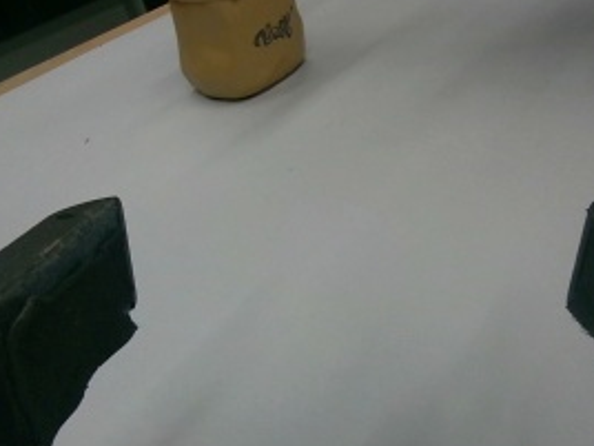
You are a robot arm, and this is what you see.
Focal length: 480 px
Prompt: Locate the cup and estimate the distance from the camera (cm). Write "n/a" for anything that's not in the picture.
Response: (233, 29), 28 cm

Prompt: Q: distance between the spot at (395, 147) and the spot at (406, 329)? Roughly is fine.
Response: approx 11 cm

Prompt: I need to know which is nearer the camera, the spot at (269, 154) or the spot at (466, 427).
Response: The nearer one is the spot at (466, 427).

